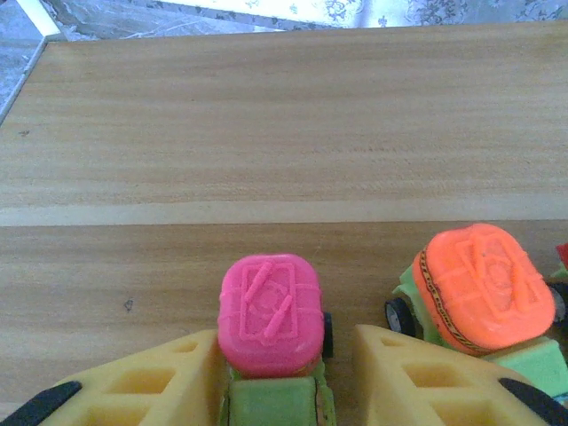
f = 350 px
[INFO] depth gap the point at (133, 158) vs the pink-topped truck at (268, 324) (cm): 7.3
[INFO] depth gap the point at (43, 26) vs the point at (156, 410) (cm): 13.5
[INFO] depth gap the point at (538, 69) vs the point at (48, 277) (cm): 3.9
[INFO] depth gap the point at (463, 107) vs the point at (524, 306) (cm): 7.6
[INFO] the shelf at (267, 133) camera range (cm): 15.2
